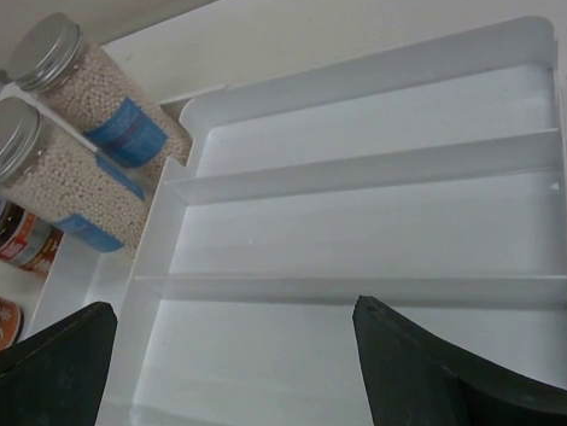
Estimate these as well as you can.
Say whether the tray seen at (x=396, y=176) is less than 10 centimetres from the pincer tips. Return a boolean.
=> false
